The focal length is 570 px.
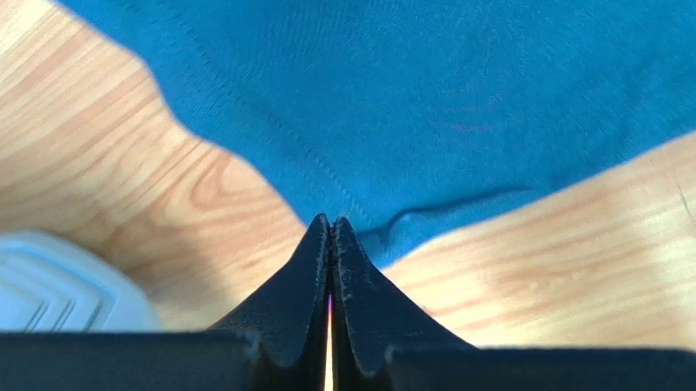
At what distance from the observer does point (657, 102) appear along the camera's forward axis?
5.60 inches

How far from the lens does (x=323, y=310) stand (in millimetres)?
91

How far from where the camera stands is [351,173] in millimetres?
169

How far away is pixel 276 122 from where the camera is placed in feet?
0.525

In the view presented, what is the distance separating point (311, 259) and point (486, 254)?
8.6 cm

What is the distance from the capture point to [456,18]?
135mm

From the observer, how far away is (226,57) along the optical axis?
0.149 meters

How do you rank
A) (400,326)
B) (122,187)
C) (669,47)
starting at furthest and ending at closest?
(122,187)
(669,47)
(400,326)

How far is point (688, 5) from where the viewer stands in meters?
0.127

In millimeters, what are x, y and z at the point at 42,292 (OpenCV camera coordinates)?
(-89, 28, 166)

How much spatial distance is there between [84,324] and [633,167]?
0.515 feet

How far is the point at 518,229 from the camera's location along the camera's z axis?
6.84 inches

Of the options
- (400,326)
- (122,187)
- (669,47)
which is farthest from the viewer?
(122,187)

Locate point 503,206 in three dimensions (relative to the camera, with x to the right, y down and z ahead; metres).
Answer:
(0.045, 0.003, 0.169)

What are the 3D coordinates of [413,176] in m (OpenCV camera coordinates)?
(0.019, -0.006, 0.166)

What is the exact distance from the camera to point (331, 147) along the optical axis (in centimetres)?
16.3

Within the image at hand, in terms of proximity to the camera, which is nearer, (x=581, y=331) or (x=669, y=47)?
(x=669, y=47)

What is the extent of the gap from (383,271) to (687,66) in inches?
4.15

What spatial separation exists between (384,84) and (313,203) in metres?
0.047

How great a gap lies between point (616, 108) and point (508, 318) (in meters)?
0.084

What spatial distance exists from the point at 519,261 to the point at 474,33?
0.256 feet

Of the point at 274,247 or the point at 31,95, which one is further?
the point at 274,247
